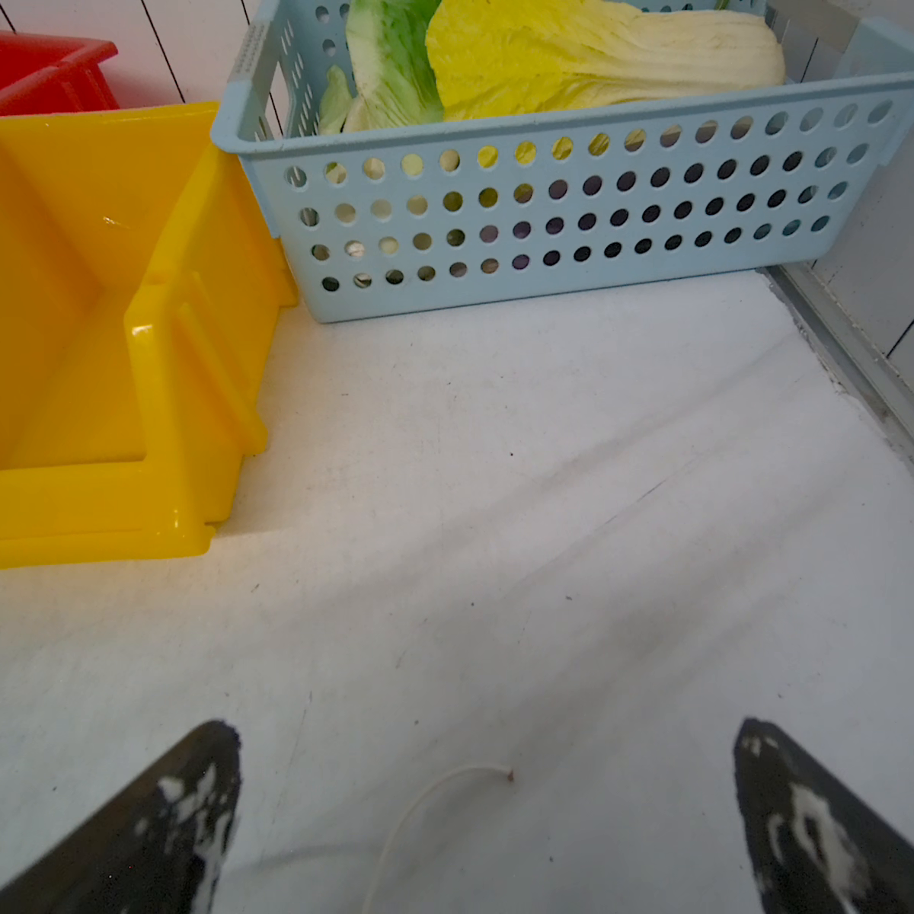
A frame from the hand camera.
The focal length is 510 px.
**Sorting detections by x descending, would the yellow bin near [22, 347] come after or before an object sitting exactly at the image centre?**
After.

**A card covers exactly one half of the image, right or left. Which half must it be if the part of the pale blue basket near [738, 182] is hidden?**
Right.

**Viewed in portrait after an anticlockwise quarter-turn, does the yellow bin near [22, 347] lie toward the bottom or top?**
Bottom.

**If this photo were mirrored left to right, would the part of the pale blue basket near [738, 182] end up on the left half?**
Yes.

